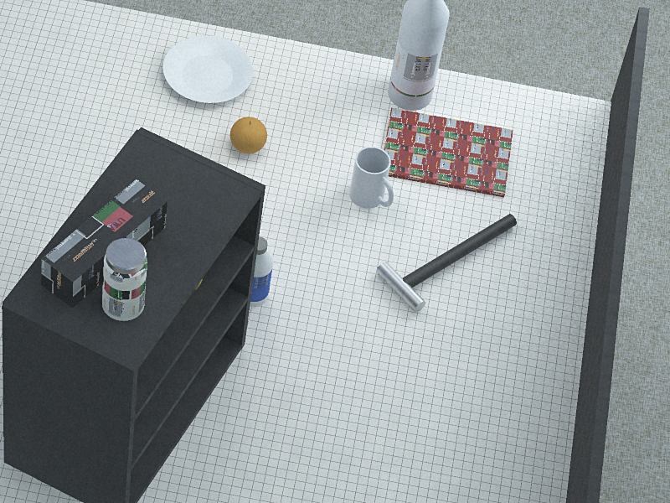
the surface at (411, 117) camera depth (centimeters): 445
distance camera to the jar at (124, 279) (centimeters): 345
the surface at (566, 185) distance to camera (centimeters): 440
distance from camera to the box at (93, 238) (centimeters): 355
viewer distance to the book at (448, 152) (centimeters): 441
